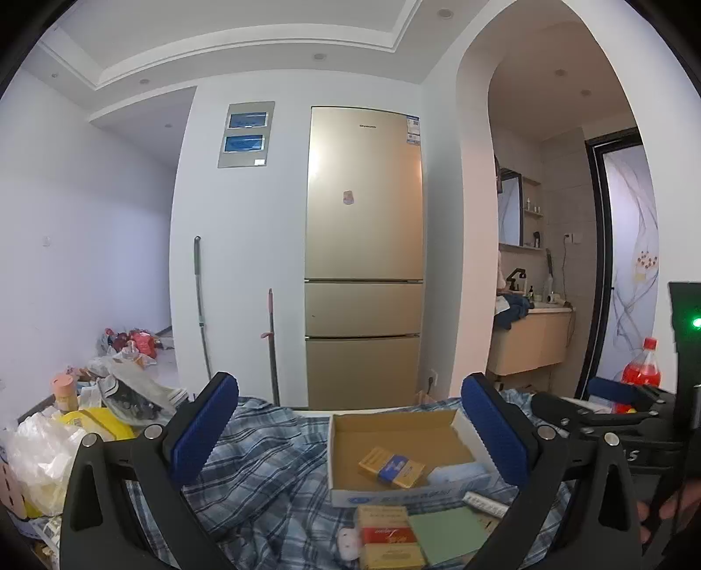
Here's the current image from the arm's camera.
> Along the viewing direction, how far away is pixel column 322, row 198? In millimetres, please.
1087 millimetres
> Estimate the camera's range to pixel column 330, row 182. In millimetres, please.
1082 millimetres
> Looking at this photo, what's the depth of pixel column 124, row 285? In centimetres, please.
227.2 centimetres
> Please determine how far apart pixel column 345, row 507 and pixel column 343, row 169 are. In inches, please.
45.5 inches
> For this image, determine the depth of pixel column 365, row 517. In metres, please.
0.210 metres
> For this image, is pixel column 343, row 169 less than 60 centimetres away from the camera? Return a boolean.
False
